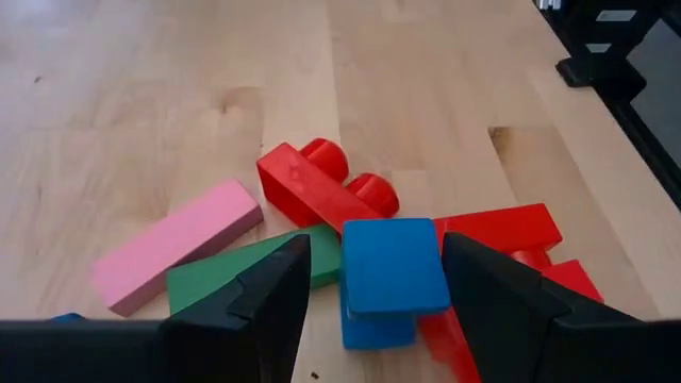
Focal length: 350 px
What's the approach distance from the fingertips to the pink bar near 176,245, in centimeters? 4.1 cm.
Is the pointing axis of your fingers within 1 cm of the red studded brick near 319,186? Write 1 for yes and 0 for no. 0
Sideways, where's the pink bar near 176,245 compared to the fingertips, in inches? Left by 3.4 in.
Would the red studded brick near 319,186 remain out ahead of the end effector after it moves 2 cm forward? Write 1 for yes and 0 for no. 1
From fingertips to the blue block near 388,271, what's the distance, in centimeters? 0.9 cm.
